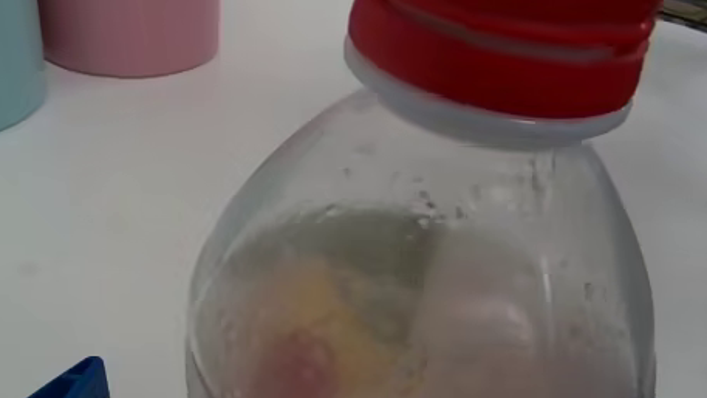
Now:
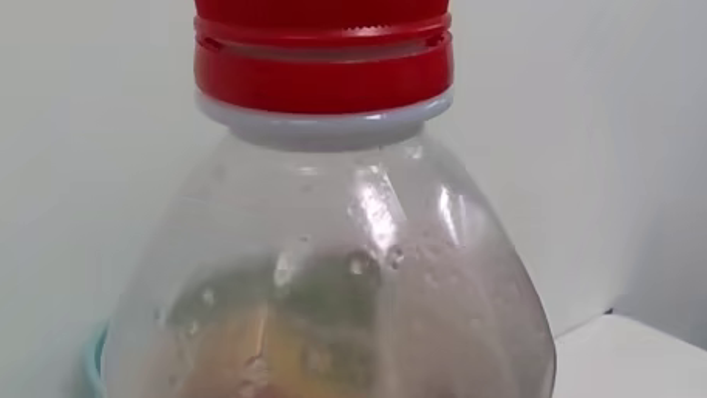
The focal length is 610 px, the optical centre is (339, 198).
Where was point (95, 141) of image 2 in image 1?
out of view
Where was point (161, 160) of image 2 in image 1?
out of view
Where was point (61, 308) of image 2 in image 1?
out of view
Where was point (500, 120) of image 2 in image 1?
out of view
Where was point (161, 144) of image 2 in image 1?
out of view
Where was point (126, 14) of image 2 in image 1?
out of view
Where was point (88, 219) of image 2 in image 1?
out of view
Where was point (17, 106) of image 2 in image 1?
out of view
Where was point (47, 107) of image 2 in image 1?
out of view
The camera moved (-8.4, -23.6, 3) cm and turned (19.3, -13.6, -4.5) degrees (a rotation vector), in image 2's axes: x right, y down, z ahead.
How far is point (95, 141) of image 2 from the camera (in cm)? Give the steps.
Same point in image 1: out of view, so can't triangulate
Depth ≈ 36.1 cm
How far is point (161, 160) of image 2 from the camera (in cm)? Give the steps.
Same point in image 1: out of view, so can't triangulate
Depth ≈ 39.3 cm
